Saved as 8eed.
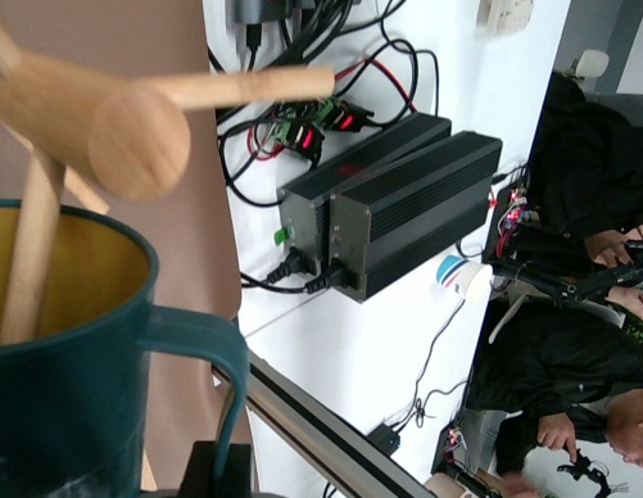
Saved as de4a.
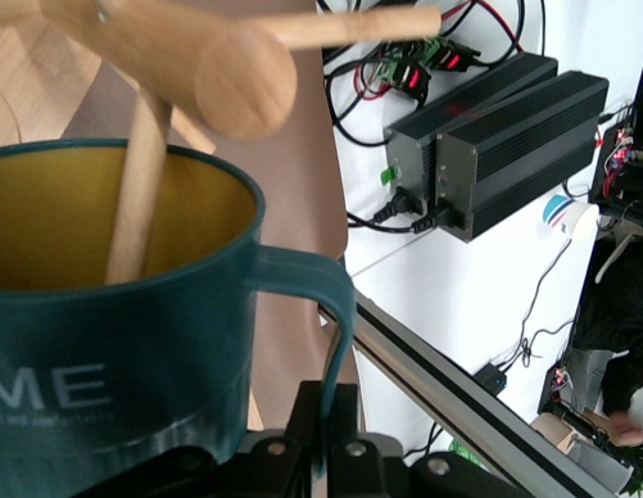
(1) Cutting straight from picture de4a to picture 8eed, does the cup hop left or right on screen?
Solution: left
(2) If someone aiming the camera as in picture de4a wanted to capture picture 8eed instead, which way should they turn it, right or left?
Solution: right
